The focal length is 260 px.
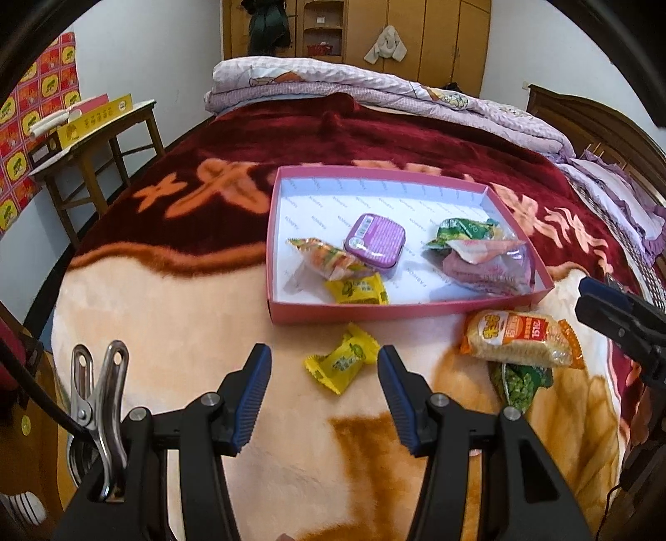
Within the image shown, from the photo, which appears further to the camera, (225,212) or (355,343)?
(225,212)

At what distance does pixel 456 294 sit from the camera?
0.682ft

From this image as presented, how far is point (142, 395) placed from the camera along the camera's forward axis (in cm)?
14.7

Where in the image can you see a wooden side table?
(96, 146)

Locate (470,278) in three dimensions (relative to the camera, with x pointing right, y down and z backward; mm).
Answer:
(108, -4, -164)

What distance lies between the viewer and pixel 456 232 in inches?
8.36

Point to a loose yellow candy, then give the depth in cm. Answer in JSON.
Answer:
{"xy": [341, 362], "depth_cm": 15.4}

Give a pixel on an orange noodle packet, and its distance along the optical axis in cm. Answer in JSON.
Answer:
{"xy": [520, 339], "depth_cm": 13.3}

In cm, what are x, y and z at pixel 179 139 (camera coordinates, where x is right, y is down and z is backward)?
(-129.6, -131.9, -177.9)

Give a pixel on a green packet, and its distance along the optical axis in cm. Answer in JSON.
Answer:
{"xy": [520, 383], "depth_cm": 13.3}

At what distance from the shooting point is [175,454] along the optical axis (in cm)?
12.7

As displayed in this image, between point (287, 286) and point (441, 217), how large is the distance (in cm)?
20.0

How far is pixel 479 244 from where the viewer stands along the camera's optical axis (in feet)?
0.52

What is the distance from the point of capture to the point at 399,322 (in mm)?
192

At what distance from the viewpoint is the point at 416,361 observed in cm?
17.4

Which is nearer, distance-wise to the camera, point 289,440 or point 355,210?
point 289,440

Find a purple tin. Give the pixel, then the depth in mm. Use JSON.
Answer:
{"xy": [375, 241], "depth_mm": 213}

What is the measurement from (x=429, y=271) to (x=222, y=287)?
184mm

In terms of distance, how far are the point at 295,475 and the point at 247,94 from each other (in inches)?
44.60

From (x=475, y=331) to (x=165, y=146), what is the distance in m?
2.33

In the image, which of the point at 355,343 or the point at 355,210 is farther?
the point at 355,210

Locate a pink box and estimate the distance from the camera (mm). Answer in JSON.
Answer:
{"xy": [375, 313], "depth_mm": 172}

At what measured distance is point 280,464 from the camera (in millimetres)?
127
